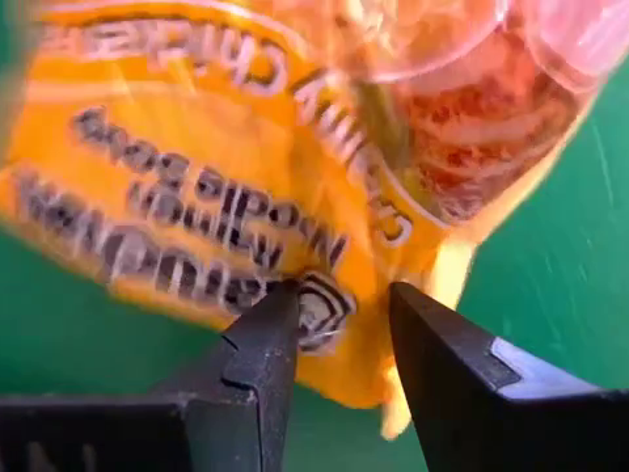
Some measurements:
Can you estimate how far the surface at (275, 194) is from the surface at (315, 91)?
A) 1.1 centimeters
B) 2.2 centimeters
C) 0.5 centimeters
B
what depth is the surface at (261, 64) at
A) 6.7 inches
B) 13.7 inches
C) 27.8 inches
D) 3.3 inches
D
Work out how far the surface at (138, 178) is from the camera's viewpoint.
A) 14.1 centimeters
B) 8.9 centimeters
B
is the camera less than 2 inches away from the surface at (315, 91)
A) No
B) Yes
A
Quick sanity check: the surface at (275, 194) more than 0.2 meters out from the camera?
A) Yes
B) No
B
